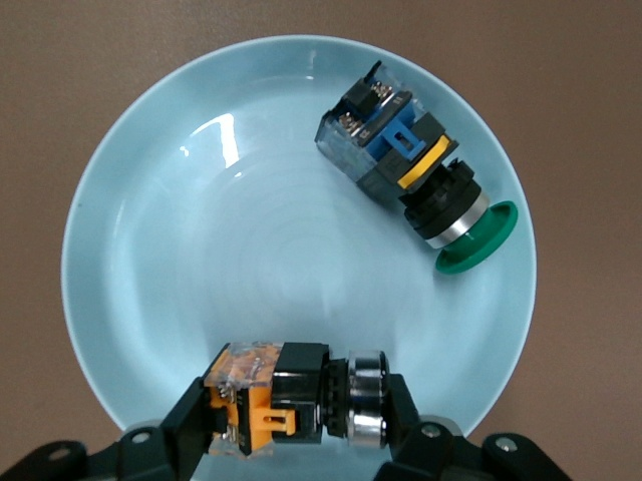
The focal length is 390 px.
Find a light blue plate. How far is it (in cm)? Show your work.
Location: (215, 232)
Opposite edges: (67, 230), (533, 236)
Apparent size = sqrt((533 - 67)**2 + (236 - 230)**2) = 466 px
Real size ~ 18.1 cm
Depth = focal length * real size / apparent size = 390 * 18.1 / 466 = 15.1 cm
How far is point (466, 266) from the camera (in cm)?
14.5
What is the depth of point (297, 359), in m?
0.14
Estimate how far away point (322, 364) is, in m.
0.14
